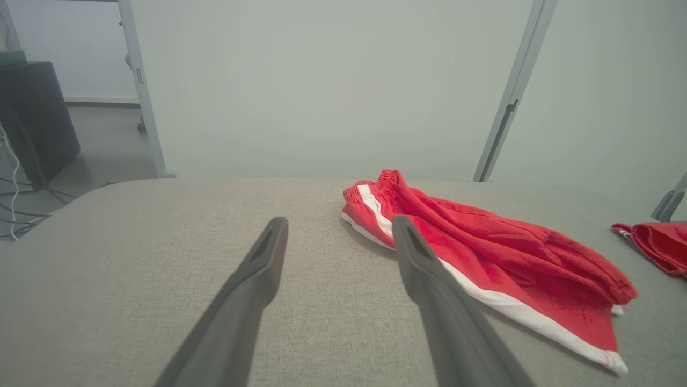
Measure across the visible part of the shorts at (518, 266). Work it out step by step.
Physical span: about 29.5 cm
Opposite edges: (359, 181), (612, 316)
Span in pixels = sqrt((612 - 359)^2 + (316 - 181)^2) = 287 px
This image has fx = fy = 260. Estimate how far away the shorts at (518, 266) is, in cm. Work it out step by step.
Distance = focal length * physical span / span in pixels = 260 * 29.5 / 287 = 26.7 cm
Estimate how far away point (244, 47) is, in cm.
61.4
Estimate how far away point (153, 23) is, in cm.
56.5
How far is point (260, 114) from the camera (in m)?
0.696
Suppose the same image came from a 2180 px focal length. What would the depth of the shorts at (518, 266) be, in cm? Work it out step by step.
Distance = focal length * physical span / span in pixels = 2180 * 29.5 / 287 = 224.1 cm
